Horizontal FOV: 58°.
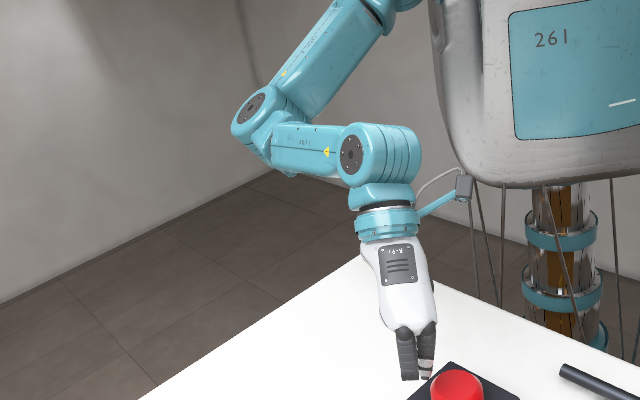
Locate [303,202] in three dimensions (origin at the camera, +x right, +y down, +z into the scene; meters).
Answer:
(-0.093, 0.014, 3.288)

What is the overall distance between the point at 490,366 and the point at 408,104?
82.92 inches

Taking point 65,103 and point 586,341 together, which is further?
point 65,103

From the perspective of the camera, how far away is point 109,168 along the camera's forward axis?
10.216ft

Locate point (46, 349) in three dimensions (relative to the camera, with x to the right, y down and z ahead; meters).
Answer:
(-1.173, 0.641, 2.490)

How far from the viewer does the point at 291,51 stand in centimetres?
319.2

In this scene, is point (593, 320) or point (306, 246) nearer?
point (593, 320)

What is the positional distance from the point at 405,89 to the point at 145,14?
1.44 m

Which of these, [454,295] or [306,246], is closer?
[454,295]

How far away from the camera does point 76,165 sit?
3.00 metres

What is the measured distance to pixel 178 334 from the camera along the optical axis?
2.40 metres

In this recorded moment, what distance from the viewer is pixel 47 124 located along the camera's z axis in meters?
2.86

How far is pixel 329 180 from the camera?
3448 mm

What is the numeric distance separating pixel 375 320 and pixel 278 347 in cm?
13.7

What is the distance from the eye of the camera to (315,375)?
28.51 inches

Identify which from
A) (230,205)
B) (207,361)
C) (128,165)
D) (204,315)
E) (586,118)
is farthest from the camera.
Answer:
(230,205)

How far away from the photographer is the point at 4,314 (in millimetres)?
2818

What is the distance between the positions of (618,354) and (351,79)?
171.6 centimetres

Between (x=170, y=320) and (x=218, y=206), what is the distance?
107.0 centimetres

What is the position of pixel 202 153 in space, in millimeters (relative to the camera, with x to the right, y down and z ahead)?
(-699, -277, 3453)

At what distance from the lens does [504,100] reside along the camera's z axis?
866 millimetres

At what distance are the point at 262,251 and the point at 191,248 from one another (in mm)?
426

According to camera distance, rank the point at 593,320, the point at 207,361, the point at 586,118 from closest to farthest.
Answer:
the point at 207,361, the point at 586,118, the point at 593,320
